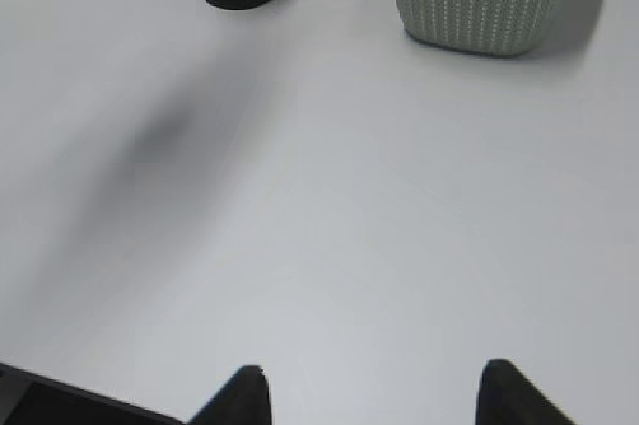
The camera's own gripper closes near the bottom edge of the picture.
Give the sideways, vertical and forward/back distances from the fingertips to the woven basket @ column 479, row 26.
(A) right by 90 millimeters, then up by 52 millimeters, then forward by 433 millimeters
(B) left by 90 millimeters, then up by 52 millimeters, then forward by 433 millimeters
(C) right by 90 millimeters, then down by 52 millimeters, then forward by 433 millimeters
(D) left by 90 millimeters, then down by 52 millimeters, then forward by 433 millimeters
A
